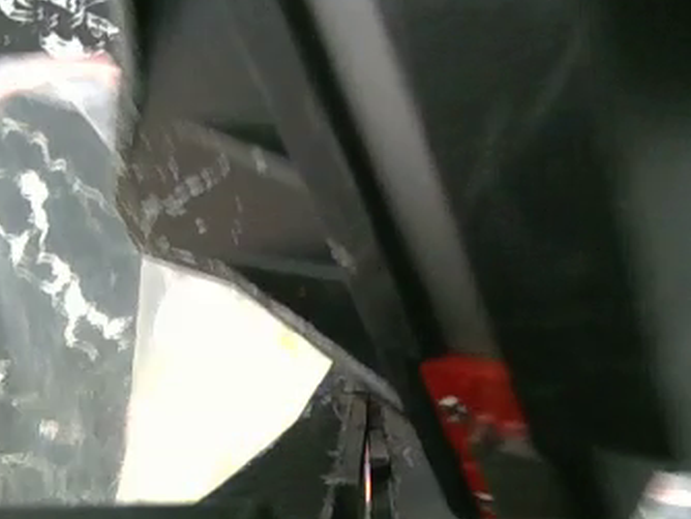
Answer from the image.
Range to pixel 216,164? That's 9.9 cm.
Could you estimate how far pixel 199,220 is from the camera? Around 11.0 cm.
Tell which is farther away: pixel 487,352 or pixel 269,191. Pixel 269,191 lies farther out.
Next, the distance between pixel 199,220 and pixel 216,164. Straight line: 1.4 cm.
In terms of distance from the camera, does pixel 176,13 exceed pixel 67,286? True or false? False
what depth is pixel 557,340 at It's 4.4 cm away.
